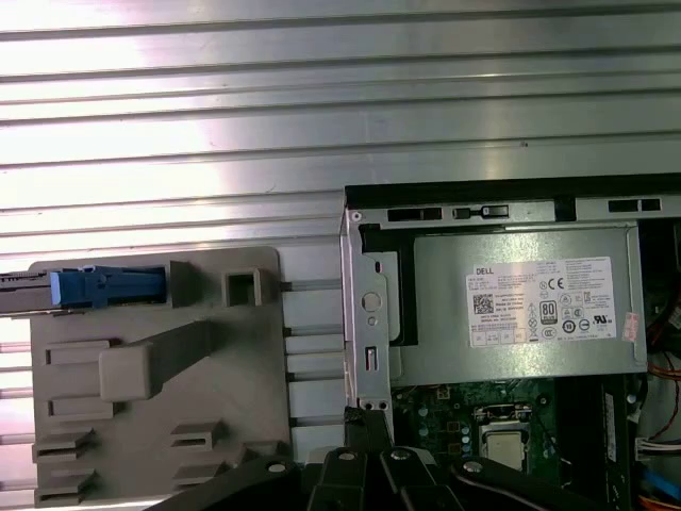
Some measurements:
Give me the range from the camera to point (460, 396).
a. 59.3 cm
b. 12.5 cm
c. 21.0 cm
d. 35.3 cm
d
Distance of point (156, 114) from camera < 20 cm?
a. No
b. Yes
a
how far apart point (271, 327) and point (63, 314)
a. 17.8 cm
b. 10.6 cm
a
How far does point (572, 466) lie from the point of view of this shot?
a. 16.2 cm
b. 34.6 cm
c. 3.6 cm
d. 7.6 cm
b
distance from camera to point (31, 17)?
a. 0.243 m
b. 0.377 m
b
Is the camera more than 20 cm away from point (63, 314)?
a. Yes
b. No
a
